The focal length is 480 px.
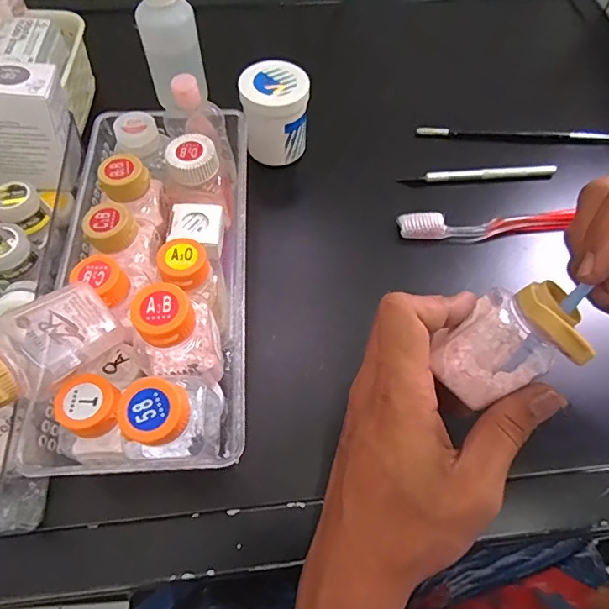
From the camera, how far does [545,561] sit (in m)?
0.393

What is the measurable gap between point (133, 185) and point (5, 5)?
22.4 cm

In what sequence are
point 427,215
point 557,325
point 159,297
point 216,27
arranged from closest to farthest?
1. point 557,325
2. point 159,297
3. point 427,215
4. point 216,27

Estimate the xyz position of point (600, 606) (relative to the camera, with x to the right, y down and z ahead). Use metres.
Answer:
(0.236, 0.241, 0.383)

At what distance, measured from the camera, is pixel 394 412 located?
0.223 metres

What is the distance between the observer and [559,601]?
1.249 feet

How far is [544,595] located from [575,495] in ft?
0.758

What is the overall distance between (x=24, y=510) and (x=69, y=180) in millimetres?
229

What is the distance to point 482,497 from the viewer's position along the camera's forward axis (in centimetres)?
22.0

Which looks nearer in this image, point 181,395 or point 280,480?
point 181,395

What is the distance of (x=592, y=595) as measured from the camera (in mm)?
387

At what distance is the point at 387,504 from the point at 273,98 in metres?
0.299

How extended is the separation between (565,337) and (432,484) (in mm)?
87

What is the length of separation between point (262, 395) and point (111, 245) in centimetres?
37.4

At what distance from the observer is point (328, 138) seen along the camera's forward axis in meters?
0.632

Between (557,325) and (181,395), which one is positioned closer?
(557,325)

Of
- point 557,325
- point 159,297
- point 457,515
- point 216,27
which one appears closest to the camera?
point 557,325

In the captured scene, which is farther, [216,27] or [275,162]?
[216,27]

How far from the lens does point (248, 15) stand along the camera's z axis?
558 mm

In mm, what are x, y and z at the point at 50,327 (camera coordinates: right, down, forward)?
(-123, 11, 234)

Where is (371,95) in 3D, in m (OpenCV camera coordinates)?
(0.083, -0.259, 0.596)

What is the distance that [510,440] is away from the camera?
23.3cm

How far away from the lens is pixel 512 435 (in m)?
0.233
